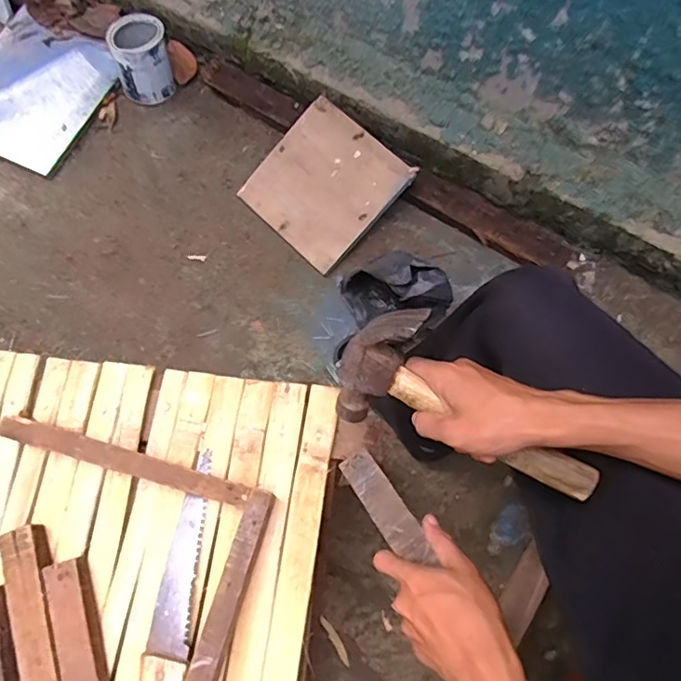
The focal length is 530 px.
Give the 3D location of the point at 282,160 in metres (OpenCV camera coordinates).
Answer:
(-0.110, -0.340, 1.004)

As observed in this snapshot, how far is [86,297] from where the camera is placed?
1003 mm

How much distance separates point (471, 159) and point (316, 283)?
0.355m

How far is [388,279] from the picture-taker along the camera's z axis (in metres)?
0.817

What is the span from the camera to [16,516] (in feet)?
1.695

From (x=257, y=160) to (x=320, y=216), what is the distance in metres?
0.207

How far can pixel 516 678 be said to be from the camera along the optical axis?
0.352m

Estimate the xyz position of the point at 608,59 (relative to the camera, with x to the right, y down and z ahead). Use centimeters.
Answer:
(37.3, -39.1, 73.8)

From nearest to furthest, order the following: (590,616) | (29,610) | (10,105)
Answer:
1. (590,616)
2. (29,610)
3. (10,105)

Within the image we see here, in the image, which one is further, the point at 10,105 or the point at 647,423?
the point at 10,105

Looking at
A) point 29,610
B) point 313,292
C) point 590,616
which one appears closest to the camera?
point 590,616

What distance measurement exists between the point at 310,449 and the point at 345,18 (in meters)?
0.785

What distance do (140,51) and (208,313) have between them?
20.43 inches

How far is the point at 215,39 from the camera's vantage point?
1.050 m

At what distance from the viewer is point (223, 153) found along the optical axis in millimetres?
1075

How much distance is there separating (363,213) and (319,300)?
0.585 feet

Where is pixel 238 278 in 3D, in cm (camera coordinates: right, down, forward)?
(-19.3, -11.7, 100.6)

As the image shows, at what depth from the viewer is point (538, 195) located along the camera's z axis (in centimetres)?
93.6

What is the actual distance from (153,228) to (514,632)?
3.067 feet

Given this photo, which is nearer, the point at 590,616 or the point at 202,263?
the point at 590,616

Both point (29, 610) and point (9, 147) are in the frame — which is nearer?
point (29, 610)

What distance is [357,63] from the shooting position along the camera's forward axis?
0.960 m

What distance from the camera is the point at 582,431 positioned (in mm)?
369
